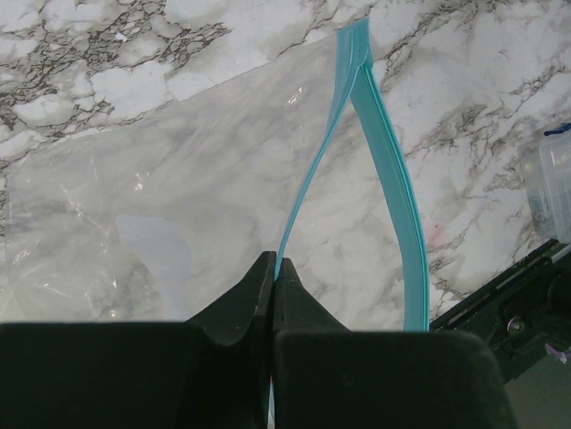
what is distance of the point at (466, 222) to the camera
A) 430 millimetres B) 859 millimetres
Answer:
A)
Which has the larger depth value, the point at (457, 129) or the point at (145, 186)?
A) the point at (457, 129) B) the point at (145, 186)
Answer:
A)
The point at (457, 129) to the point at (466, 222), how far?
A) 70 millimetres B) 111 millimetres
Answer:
B)
